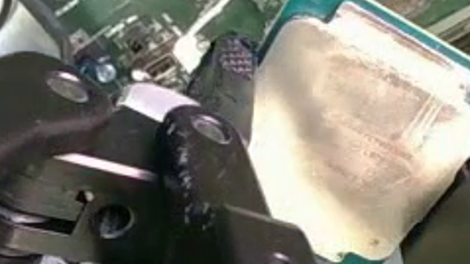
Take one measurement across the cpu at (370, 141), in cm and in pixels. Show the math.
Real span ~ 4.2 cm
Endpoints: (256, 75), (448, 187)
Span in pixels = sqrt((448 - 256)**2 + (187 - 75)**2) = 222 px
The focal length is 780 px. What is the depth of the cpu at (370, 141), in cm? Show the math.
Depth = focal length * real span / span in pixels = 780 * 4.2 / 222 = 14.8 cm
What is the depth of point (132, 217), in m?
0.108
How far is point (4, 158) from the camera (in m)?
0.088
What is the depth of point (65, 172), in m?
0.101
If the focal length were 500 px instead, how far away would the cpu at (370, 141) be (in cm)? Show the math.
Depth = focal length * real span / span in pixels = 500 * 4.2 / 222 = 9.5 cm
